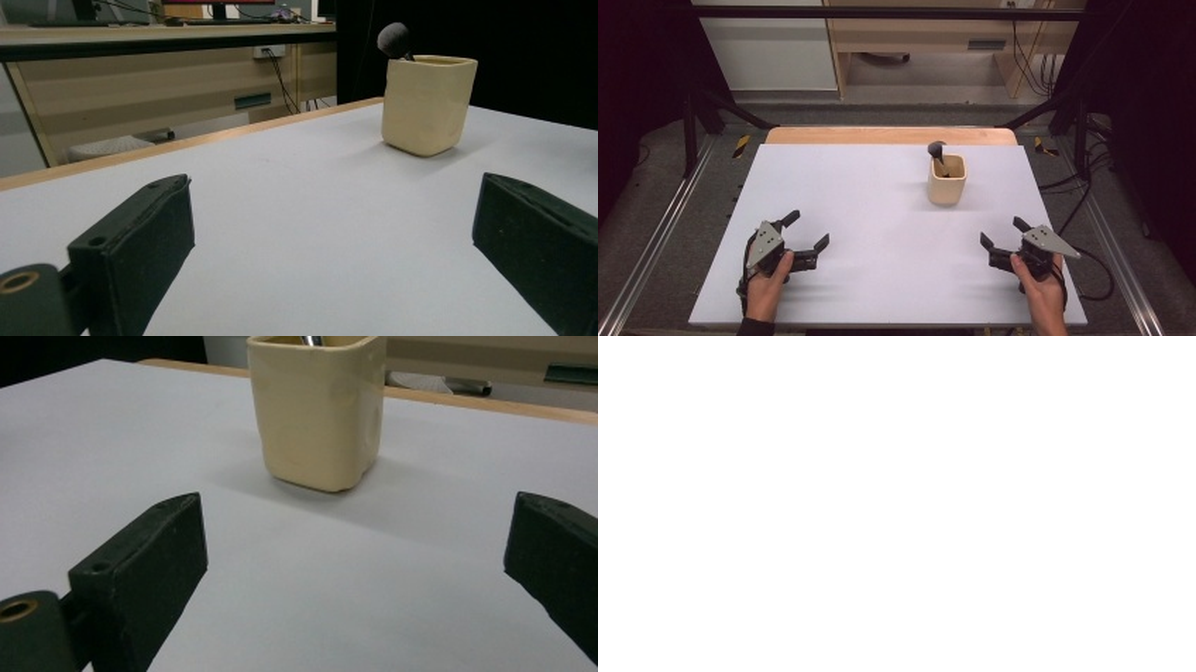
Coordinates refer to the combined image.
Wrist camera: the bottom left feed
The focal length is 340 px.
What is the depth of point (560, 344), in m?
1.153
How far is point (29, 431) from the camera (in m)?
0.377
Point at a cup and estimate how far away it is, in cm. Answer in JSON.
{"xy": [318, 405], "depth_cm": 21.3}
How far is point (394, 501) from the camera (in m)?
0.251
